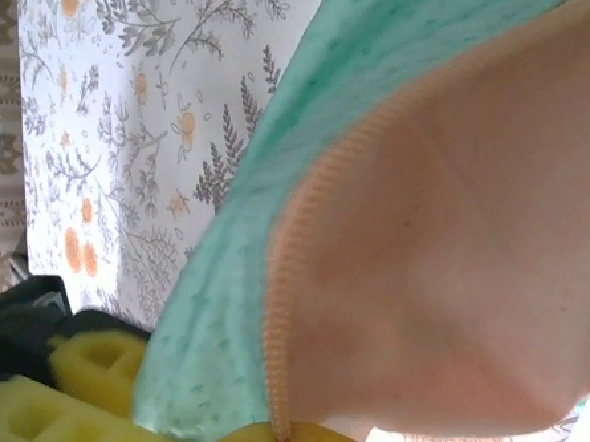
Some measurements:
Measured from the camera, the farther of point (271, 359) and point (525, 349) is point (525, 349).
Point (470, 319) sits fourteen centimetres from the camera.
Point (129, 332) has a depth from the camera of fourteen centimetres.
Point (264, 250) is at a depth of nine centimetres.
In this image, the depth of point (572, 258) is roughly thirteen centimetres.
